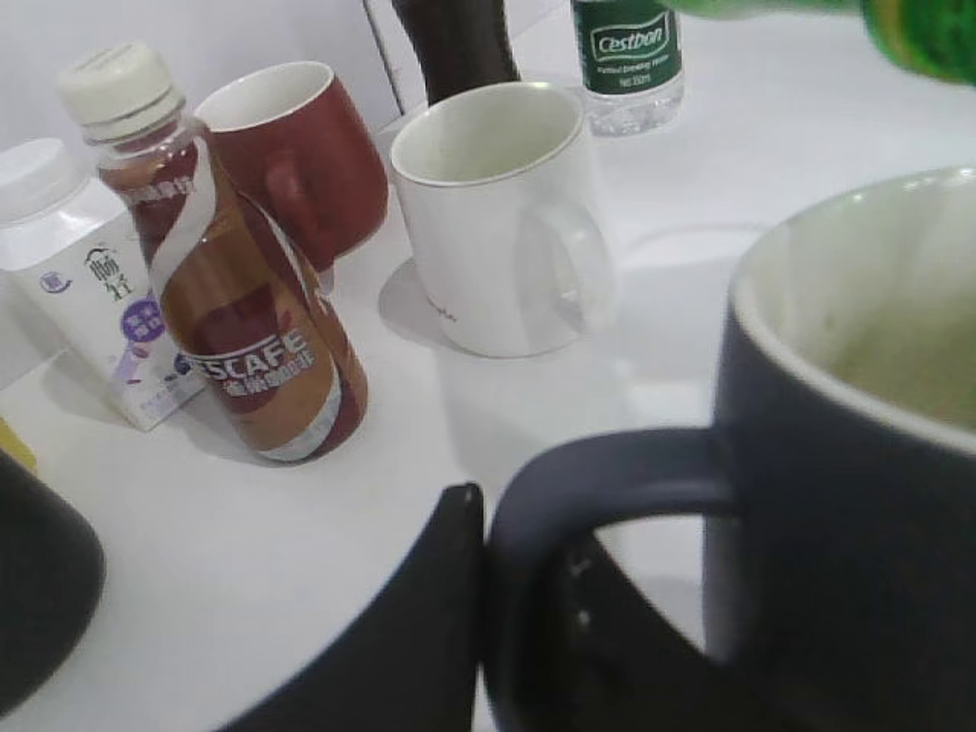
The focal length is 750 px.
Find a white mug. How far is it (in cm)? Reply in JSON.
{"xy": [504, 214], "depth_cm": 27.7}
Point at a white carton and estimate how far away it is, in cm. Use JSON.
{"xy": [92, 290], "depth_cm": 30.5}
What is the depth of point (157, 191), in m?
0.236
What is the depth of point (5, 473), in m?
0.252
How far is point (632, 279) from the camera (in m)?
0.343
